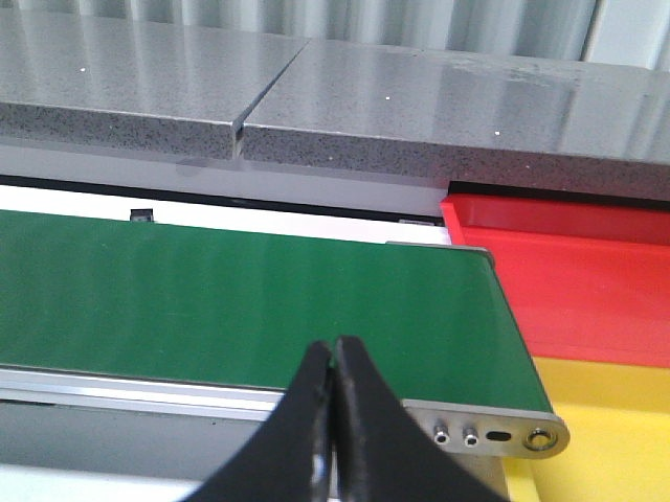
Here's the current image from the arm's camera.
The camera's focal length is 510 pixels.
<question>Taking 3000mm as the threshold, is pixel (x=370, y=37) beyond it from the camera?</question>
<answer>No</answer>
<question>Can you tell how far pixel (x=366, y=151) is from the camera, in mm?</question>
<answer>517mm</answer>
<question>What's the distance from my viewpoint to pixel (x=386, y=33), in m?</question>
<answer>1.073m</answer>
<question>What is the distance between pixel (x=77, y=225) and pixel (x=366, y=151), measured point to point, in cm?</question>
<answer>27.3cm</answer>
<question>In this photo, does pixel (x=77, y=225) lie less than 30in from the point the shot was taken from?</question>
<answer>Yes</answer>
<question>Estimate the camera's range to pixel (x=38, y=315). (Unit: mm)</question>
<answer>281mm</answer>
